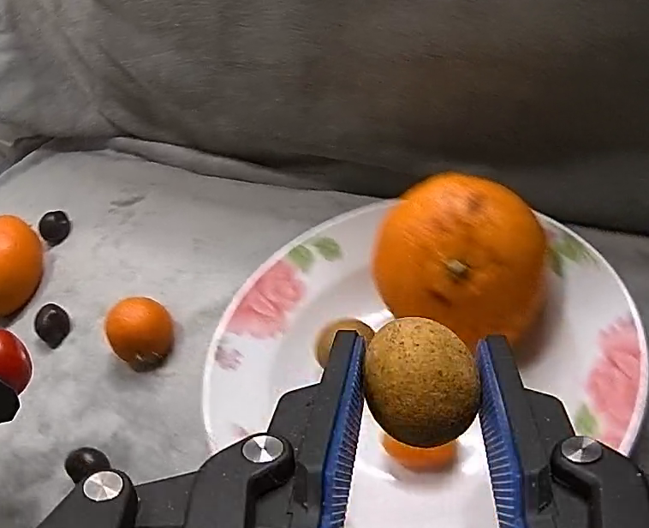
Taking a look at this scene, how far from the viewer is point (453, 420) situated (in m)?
0.104

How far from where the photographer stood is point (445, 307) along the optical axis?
191 mm

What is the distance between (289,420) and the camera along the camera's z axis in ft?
0.315

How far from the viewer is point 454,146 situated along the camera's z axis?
25.9 cm

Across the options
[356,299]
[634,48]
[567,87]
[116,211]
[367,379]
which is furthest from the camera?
[116,211]

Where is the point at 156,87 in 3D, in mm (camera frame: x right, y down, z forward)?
(-125, -123, 351)

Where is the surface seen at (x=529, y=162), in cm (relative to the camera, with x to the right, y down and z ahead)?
(10.2, -5.1, 24.6)

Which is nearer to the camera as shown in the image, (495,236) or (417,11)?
(495,236)

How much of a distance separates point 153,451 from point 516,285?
0.601 ft

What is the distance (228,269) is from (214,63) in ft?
0.401

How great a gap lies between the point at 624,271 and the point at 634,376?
0.082 m

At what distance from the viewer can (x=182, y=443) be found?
235 millimetres

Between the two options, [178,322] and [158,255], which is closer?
[178,322]

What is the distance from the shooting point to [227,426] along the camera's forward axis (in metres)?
0.204

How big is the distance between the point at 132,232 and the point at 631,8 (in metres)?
0.333

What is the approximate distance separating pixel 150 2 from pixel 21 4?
8.97 inches

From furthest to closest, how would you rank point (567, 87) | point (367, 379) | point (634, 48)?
point (567, 87) → point (634, 48) → point (367, 379)

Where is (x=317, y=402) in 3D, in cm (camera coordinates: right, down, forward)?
(-0.2, 2.6, 9.6)

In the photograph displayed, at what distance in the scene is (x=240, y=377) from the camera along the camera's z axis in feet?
0.732

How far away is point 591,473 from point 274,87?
0.860 feet

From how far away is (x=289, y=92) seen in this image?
0.281 metres

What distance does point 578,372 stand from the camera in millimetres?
187

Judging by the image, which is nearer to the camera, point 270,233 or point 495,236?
point 495,236
